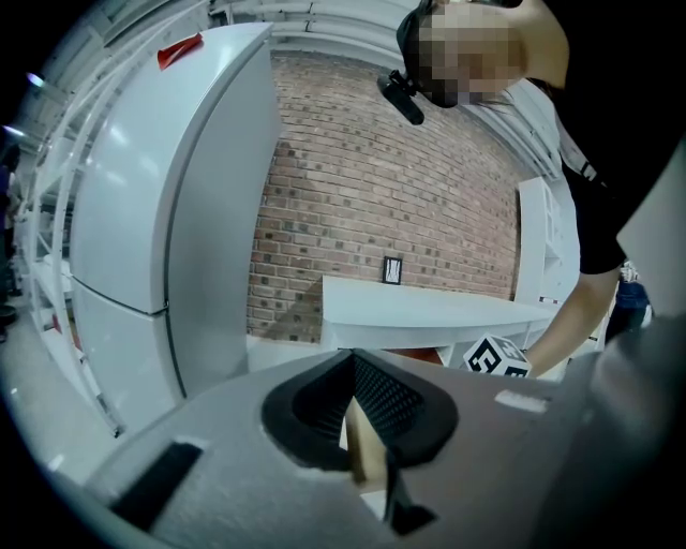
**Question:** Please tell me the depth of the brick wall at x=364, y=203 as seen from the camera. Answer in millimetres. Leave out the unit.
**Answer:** 855

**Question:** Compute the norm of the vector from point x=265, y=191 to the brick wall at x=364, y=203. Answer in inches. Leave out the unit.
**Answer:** 21.4

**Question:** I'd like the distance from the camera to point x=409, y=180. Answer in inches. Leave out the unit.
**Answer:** 35.3

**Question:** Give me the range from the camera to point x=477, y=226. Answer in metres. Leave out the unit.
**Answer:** 1.033

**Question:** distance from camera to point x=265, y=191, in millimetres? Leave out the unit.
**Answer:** 747

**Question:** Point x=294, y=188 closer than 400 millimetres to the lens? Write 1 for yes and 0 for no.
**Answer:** 0

